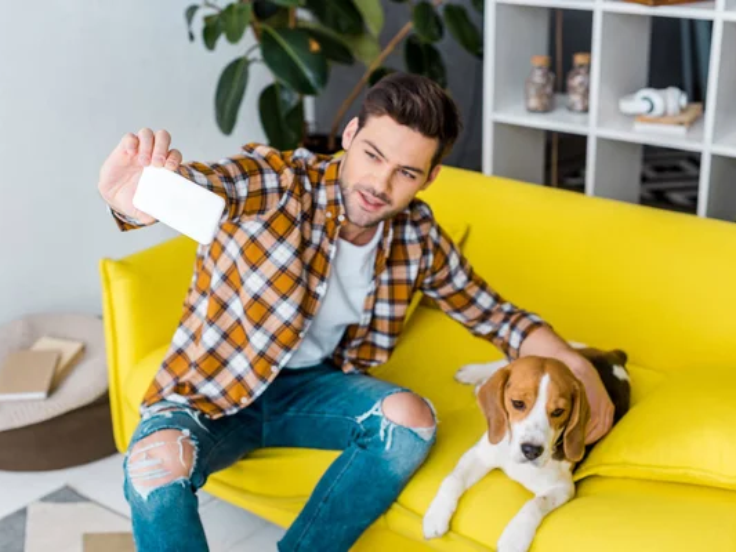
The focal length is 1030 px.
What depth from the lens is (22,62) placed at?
9.35 feet

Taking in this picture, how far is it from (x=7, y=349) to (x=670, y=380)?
5.73 feet

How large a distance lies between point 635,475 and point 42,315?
1.80 m

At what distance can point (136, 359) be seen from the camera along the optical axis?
91.5 inches

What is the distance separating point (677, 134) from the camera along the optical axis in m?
2.52

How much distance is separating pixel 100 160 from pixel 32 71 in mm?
347

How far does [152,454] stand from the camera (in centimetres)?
180

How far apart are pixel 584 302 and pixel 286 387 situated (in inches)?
28.3

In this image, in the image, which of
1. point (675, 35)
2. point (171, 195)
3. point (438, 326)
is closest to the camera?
point (171, 195)

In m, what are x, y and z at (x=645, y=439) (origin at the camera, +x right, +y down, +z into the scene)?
(0.49, 0.29, 1.81)

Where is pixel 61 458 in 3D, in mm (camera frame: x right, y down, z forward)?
(-755, 451, 2527)

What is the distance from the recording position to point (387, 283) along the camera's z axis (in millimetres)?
2053

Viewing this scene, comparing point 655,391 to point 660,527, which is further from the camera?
point 655,391

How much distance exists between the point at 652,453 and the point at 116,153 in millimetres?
1026

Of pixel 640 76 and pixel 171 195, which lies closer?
pixel 171 195

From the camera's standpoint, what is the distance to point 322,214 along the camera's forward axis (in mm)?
1942

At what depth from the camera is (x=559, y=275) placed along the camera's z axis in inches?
92.0

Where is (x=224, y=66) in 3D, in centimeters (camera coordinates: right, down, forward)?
(-48, -69, 340)

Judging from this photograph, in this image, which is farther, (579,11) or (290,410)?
(579,11)

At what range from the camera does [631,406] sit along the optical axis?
6.73ft

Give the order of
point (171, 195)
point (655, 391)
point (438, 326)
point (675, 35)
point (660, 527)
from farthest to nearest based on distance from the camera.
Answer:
point (675, 35) > point (438, 326) > point (655, 391) > point (660, 527) > point (171, 195)

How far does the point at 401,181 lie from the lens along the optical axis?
1840 mm

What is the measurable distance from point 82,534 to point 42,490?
0.24 m
